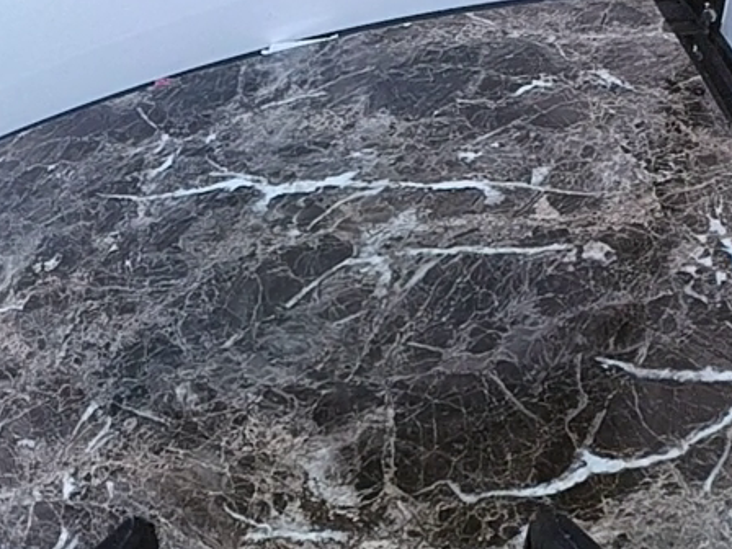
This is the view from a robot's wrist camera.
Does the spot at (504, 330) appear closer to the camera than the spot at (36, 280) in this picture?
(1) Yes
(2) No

(1) Yes

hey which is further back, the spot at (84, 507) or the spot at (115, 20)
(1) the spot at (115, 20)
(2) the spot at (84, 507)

(1) the spot at (115, 20)

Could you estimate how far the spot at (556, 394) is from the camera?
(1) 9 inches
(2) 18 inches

(1) 9 inches

